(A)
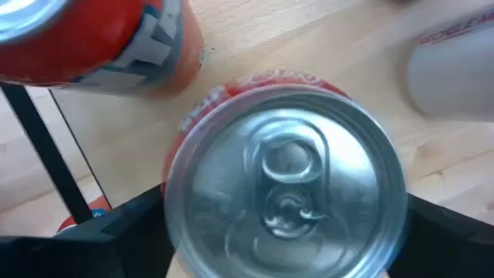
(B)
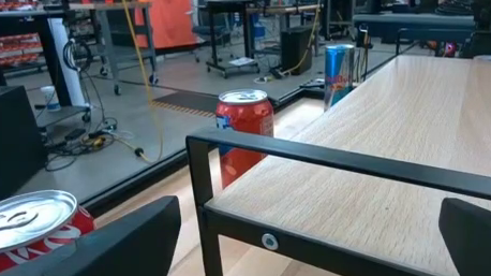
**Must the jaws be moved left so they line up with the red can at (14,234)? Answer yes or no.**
yes

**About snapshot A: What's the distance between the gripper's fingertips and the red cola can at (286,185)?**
approximately 41 mm

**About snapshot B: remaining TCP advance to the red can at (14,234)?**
approximately 54 mm

